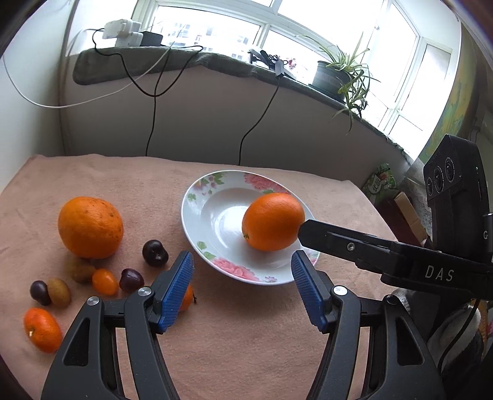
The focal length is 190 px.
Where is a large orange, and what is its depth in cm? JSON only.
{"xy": [273, 220], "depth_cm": 18.5}
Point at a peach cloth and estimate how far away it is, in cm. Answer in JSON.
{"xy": [247, 341], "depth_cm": 14.1}
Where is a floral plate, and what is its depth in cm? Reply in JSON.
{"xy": [214, 204], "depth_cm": 24.5}
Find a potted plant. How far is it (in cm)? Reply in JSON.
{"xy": [346, 70], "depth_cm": 39.3}
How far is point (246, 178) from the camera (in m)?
0.284
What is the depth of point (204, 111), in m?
0.385
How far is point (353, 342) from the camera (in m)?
0.042
